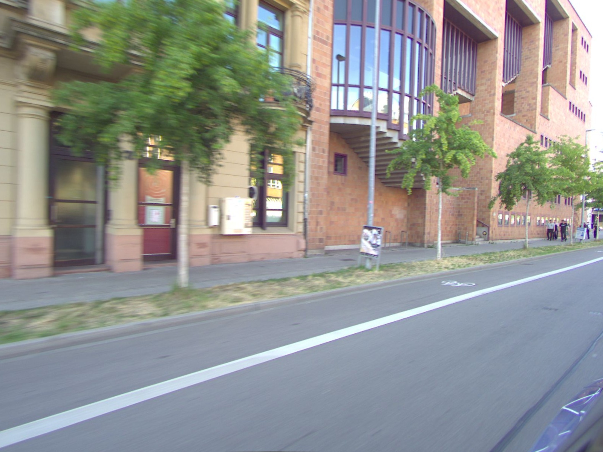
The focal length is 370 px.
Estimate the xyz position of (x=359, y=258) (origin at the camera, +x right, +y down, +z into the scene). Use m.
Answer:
(1.96, 1.05, 12.94)

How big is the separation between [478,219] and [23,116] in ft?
75.8

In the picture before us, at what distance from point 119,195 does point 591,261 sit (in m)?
17.7

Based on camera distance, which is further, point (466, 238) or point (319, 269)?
point (466, 238)

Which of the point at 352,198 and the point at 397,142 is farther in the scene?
the point at 352,198

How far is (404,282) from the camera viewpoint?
9.58 m

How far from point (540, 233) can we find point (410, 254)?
2295 centimetres

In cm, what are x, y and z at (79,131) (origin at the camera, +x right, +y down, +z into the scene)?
(-358, -147, 577)

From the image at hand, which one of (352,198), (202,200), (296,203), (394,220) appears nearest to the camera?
(202,200)

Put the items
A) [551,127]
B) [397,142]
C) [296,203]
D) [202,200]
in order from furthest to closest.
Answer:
[551,127] → [397,142] → [296,203] → [202,200]

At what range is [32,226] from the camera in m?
7.15

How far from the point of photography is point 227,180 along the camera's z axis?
10.7 metres

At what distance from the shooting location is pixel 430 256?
1460cm

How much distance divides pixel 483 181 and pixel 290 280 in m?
21.2

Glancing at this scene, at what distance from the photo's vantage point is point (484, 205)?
2545cm

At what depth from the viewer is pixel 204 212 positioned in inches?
396

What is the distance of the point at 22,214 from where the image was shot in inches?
282

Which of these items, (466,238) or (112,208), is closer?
(112,208)

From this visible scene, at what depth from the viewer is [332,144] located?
15633 mm

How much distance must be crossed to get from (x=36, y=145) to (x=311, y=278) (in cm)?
648

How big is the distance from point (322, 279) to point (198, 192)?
3.94m

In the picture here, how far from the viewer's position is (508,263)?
15.3 metres

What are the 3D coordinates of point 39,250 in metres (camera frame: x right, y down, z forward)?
(-5.34, 0.49, 7.25)
